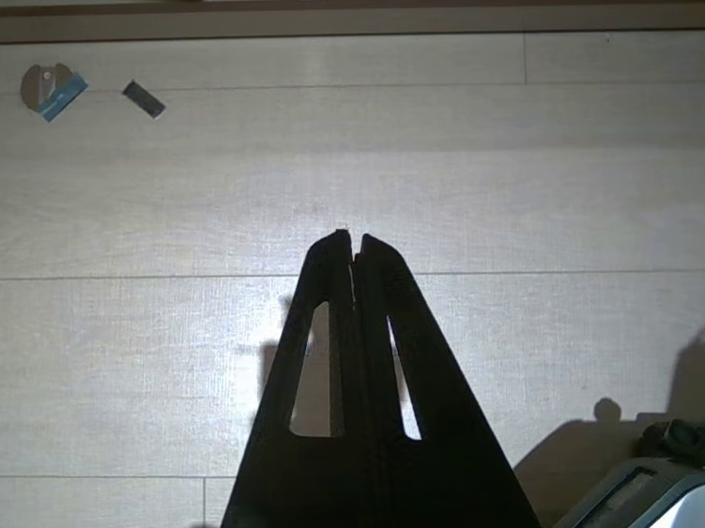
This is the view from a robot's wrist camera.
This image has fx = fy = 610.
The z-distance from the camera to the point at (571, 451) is 0.606 meters.
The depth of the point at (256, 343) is 0.601 meters.
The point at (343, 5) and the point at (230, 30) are 0.119 meters apart.
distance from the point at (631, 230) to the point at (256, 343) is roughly 0.391 meters
